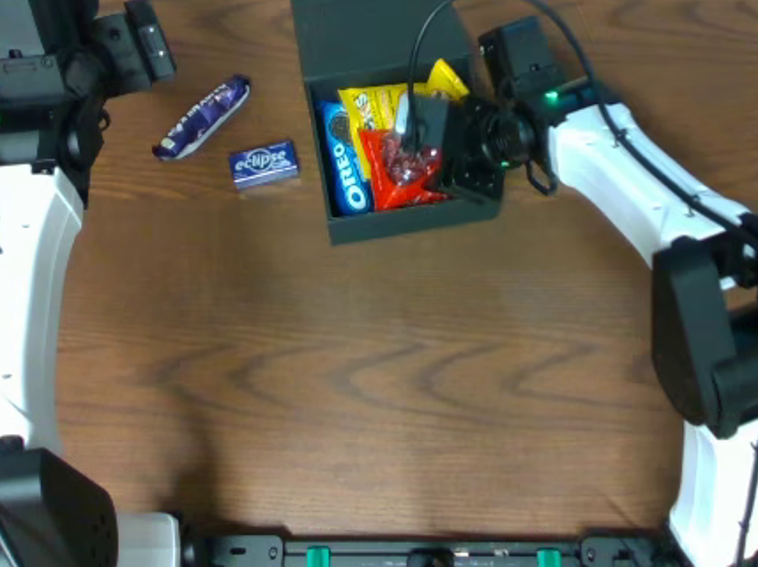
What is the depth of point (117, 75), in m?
0.668
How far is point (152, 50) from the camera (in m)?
0.681
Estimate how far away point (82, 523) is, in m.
0.442
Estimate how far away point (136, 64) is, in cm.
66.5
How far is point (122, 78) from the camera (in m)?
0.670
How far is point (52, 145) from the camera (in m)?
0.498
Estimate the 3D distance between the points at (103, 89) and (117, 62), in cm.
5.4
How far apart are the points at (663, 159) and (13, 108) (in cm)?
44.2
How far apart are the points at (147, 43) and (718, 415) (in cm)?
52.7
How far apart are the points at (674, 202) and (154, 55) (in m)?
0.438
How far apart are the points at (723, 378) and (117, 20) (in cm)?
52.2
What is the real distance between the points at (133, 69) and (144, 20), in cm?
4.3
